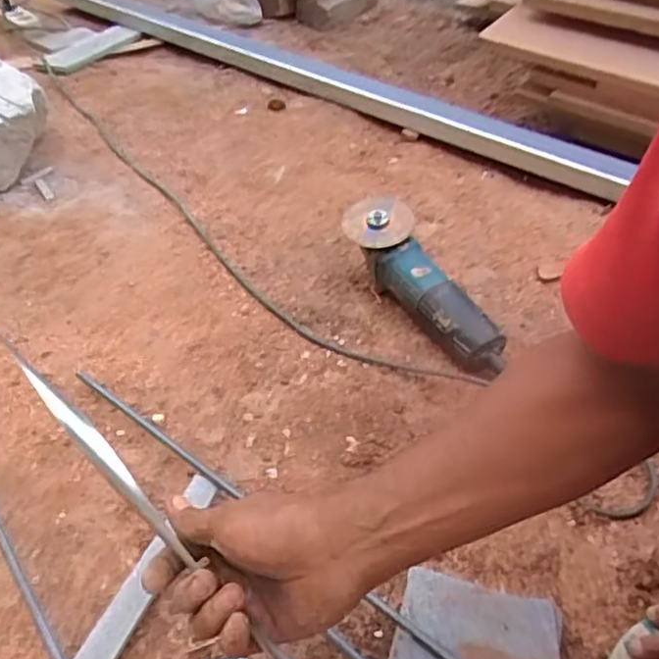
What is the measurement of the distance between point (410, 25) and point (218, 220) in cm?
88.2

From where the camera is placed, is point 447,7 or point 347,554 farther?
point 447,7

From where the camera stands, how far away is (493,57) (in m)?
1.413

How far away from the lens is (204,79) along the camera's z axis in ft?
4.306

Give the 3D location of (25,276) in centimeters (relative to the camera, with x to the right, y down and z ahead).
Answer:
(-39.5, -7.0, 84.1)

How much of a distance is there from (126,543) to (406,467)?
0.304m

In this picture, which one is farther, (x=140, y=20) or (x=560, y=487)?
(x=140, y=20)

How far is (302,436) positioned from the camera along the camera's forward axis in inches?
25.84

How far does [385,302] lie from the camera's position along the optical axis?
837 millimetres

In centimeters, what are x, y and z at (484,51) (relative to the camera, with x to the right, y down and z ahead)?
(34.9, -62.4, 143.8)

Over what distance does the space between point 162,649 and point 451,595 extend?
235 millimetres

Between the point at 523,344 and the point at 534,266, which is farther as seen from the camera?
the point at 534,266

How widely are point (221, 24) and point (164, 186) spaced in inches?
24.40

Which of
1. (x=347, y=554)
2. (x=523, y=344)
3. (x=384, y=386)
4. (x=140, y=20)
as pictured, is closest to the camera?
(x=347, y=554)

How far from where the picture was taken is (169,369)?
2.380 ft

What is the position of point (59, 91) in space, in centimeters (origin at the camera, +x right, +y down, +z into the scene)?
(-52.1, -45.9, 124.0)

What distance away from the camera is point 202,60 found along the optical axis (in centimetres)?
136.0

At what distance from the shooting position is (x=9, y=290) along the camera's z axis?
821mm

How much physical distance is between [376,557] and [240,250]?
0.599 metres

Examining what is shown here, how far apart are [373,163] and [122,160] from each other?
42.0 cm

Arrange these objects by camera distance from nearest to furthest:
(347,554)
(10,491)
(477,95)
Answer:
1. (347,554)
2. (10,491)
3. (477,95)

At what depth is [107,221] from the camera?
3.051 ft

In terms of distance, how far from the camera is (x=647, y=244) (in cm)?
32.1
